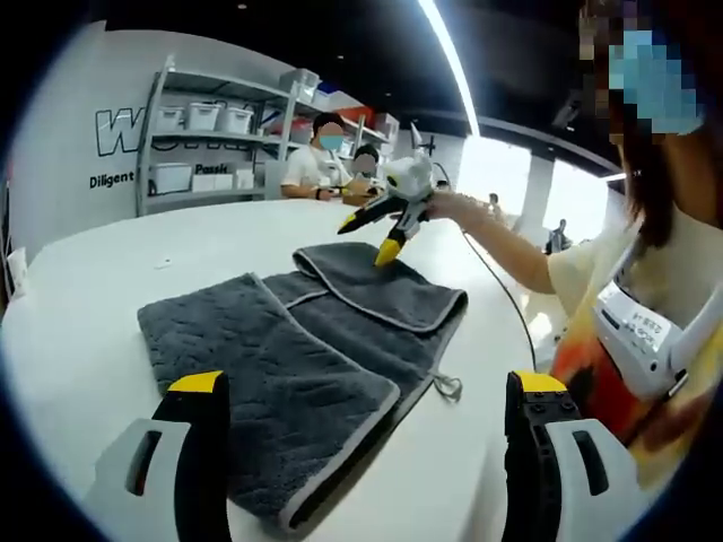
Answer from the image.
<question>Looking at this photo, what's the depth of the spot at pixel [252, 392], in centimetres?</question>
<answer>That's 14.9 cm.</answer>
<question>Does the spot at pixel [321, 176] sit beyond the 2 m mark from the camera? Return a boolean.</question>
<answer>false</answer>
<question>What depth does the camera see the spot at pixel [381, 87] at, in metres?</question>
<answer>Roughly 3.479 m from the viewpoint.</answer>
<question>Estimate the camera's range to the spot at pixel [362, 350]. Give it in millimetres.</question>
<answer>About 234 mm from the camera.</answer>
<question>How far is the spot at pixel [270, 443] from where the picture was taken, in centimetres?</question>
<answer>It's about 11.3 cm away.</answer>
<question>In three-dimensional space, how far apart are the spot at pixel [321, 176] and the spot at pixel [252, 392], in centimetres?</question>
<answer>They're about 158.8 cm apart.</answer>
